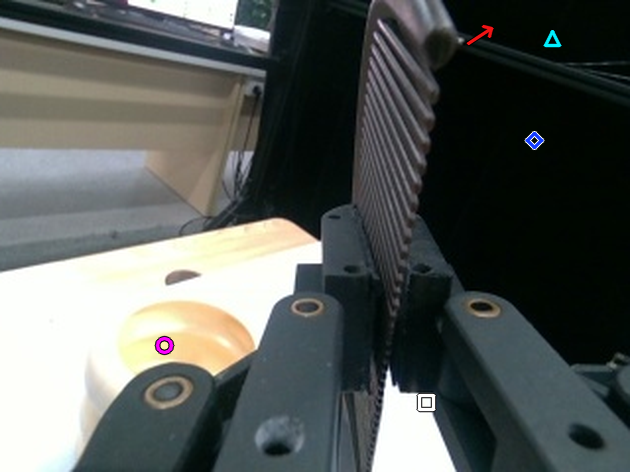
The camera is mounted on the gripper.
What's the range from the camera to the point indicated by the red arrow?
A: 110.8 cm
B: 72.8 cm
A
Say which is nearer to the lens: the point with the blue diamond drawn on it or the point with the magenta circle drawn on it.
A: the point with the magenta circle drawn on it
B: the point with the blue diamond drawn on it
A
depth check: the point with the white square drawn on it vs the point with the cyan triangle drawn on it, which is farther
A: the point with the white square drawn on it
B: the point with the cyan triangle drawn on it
B
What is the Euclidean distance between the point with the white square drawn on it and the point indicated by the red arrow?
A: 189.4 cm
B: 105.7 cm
B
